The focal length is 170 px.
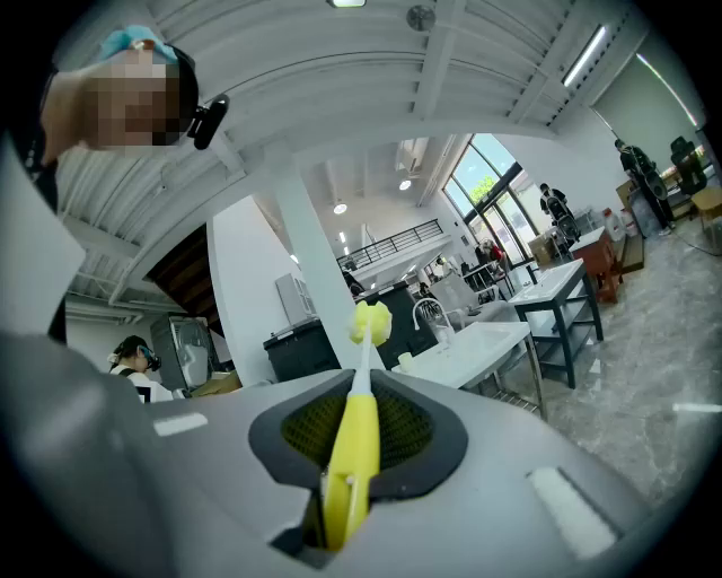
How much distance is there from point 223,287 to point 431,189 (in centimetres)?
736.8

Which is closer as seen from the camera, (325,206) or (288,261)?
(288,261)

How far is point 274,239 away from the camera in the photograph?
3.066 metres

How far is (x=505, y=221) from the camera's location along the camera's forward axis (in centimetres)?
421.2

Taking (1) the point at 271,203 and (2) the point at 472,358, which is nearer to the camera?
(2) the point at 472,358

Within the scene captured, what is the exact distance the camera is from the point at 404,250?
666.4 cm

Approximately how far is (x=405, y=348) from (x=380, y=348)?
0.189 meters

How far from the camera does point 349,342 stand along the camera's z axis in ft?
2.913

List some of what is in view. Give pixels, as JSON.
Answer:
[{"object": "brush", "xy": [352, 452]}]

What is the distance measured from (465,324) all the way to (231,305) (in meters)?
2.047

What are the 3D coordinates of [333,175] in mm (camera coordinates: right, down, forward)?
(-1003, -3660, 4967)

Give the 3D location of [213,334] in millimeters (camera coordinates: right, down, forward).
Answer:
(-2075, 665, 1852)

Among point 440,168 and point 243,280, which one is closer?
point 243,280

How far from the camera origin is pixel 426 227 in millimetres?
6808

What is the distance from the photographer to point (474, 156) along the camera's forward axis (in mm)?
4051

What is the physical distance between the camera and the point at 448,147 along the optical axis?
4.128 m

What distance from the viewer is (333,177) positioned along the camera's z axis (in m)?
5.067

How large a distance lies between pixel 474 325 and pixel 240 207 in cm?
307.6
